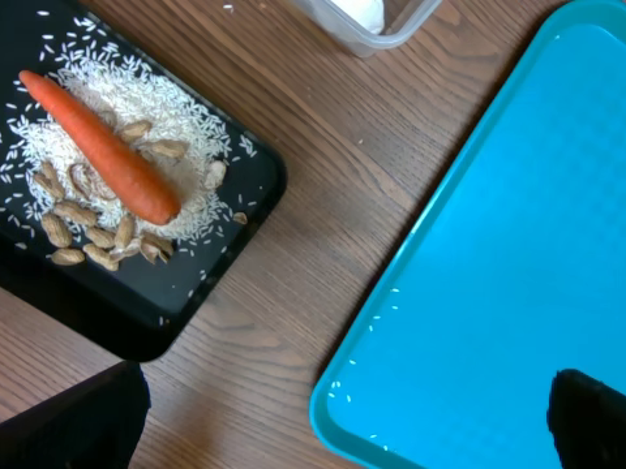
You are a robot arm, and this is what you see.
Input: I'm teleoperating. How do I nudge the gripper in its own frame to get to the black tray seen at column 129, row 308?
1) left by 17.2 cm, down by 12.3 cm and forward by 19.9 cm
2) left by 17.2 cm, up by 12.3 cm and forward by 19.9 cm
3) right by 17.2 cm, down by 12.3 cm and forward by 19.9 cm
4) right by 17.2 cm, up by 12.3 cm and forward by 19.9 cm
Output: 1
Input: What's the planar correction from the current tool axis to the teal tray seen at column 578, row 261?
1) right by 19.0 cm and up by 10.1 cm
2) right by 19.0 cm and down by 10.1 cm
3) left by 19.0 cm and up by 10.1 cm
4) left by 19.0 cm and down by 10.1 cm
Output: 2
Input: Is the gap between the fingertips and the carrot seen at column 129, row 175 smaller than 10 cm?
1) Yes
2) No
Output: 2
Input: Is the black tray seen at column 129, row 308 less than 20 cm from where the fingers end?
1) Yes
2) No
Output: 2
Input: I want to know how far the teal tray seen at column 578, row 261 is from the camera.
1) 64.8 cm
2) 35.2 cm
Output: 2
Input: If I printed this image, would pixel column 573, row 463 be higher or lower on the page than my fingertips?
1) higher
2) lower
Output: 2
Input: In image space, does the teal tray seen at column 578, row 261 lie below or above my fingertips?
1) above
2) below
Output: 1
